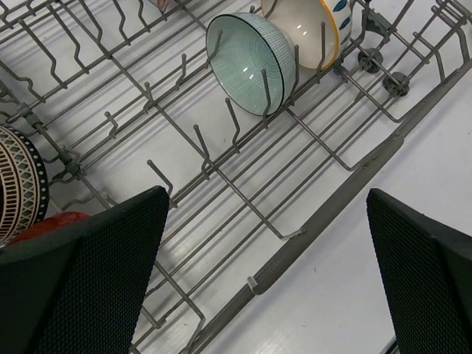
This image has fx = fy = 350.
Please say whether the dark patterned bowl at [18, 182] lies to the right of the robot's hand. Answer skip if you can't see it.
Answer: no
